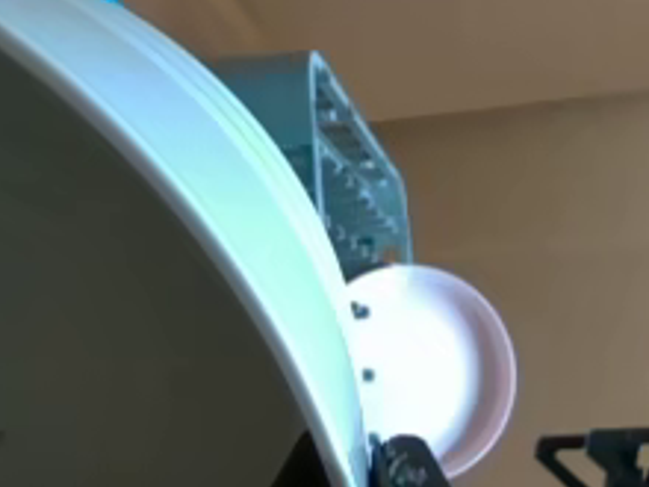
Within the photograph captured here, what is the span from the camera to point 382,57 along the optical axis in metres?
1.017

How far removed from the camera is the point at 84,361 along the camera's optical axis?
140mm

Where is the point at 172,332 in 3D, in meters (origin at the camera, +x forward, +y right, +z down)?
(0.132, -0.020, 0.012)

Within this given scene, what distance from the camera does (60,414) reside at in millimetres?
144

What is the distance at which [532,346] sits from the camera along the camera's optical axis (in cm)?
129.9

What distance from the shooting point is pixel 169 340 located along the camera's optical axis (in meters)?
0.133

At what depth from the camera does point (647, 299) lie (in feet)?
4.198

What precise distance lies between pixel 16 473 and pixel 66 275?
0.033 m

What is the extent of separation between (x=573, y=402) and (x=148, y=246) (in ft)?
4.000

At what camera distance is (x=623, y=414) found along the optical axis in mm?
1260

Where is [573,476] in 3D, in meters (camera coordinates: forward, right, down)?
(0.643, 0.164, 0.152)

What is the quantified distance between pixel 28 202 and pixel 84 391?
0.094ft

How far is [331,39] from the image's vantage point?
0.965 metres

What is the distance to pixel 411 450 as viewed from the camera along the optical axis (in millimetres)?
89

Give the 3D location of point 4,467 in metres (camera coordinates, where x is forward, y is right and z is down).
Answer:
(0.148, -0.047, 0.033)
